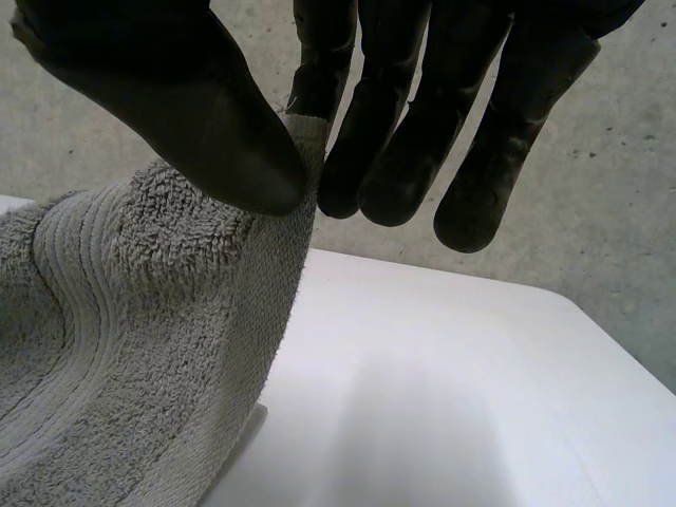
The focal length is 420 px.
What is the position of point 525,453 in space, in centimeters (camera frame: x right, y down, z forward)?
(12.0, 12.8, 25.9)

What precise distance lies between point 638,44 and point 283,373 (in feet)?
2.047

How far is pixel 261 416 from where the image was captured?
0.870ft

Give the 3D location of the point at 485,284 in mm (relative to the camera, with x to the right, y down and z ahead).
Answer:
(225, 52, 620)

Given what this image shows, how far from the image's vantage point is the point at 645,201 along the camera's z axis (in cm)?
59.3

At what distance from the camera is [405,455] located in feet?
0.811

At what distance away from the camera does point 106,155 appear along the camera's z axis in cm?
72.6

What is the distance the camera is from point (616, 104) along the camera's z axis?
572 millimetres

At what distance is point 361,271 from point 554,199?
30.6 centimetres

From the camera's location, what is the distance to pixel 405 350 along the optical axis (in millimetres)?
379

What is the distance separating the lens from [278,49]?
635mm

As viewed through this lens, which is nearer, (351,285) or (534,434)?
(534,434)

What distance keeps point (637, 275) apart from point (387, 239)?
0.377 meters

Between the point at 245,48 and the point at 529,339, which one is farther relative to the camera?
the point at 245,48

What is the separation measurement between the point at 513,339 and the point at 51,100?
0.823 metres

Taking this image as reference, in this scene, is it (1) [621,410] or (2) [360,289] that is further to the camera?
(2) [360,289]

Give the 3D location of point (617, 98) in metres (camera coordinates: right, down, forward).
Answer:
(0.392, -0.210, 0.570)

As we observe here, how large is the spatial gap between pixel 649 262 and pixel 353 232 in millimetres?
444

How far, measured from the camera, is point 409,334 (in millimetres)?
414

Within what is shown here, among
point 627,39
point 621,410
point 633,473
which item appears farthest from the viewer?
point 627,39

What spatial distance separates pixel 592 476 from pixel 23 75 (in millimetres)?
951

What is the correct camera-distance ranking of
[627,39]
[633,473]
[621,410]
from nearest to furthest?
[633,473] < [621,410] < [627,39]

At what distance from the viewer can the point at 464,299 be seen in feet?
1.771
